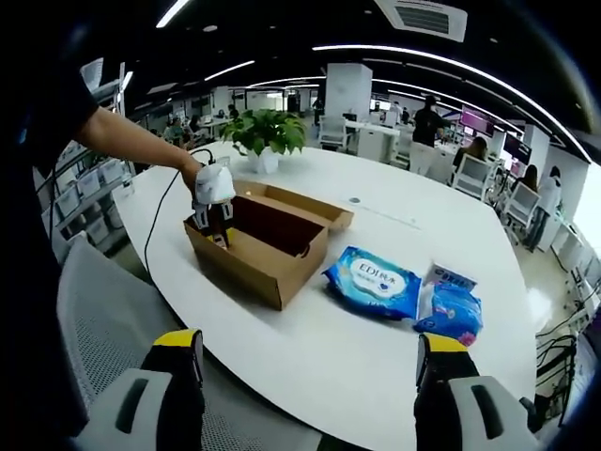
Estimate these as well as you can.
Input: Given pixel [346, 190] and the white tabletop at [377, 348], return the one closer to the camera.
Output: The white tabletop at [377, 348] sits closer.
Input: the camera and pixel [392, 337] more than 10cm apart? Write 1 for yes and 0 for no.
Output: 1
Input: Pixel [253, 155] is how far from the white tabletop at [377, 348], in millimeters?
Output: Estimated: 843mm.
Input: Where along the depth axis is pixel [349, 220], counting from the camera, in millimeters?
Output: Roughly 488mm from the viewpoint.
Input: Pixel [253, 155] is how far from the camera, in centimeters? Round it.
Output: That's 80cm.
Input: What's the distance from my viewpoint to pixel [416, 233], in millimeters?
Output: About 523mm.
